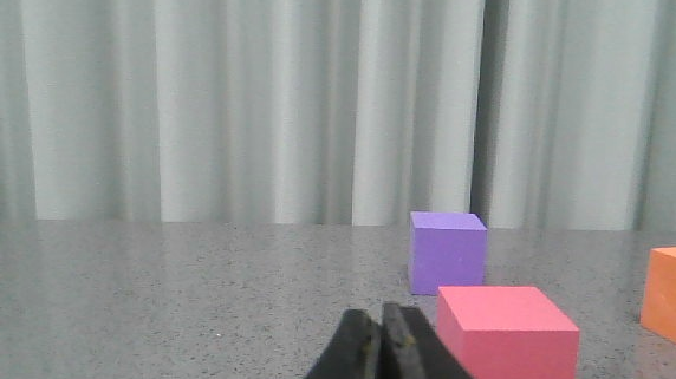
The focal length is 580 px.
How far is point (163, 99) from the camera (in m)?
0.667
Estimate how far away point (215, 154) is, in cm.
71.3
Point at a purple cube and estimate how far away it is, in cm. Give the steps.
Pixel: (447, 241)
Edge pixels: (410, 252), (485, 255)
Span in the image = sqrt((485 - 410)**2 + (255 - 252)**2) = 75 px
Physical span ~ 6.3 cm
Depth = focal length * physical span / span in the image = 580 * 6.3 / 75 = 48.7 cm
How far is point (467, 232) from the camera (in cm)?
48.3
